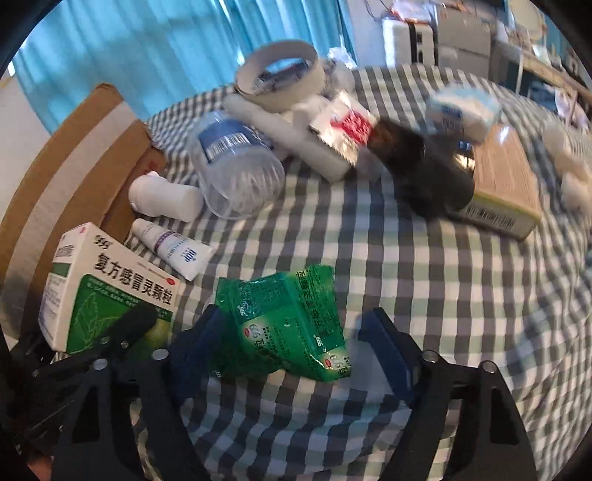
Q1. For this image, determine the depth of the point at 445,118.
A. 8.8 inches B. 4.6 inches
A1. B

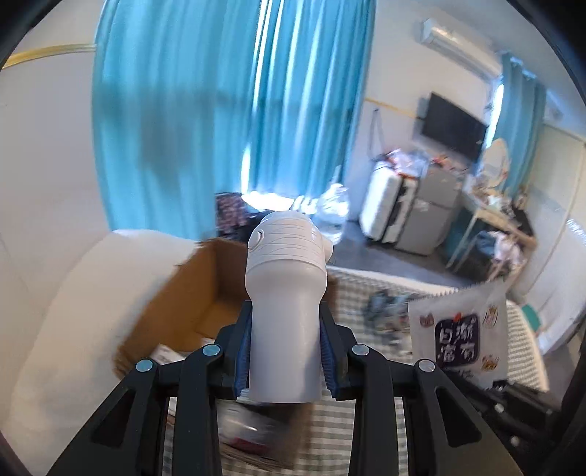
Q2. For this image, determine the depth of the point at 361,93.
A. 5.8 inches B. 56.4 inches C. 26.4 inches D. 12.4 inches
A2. B

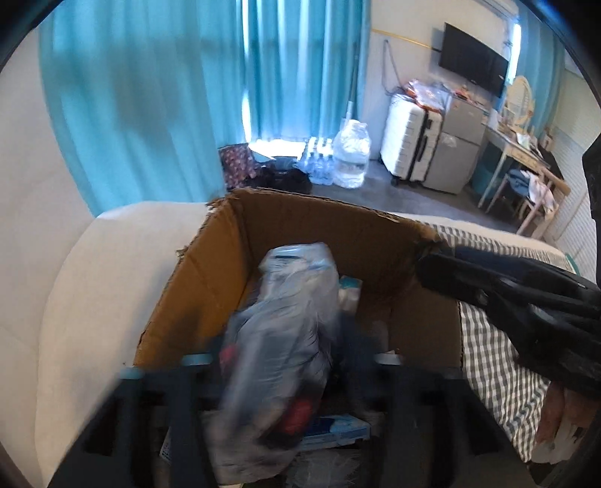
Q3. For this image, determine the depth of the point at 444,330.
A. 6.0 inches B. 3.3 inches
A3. A

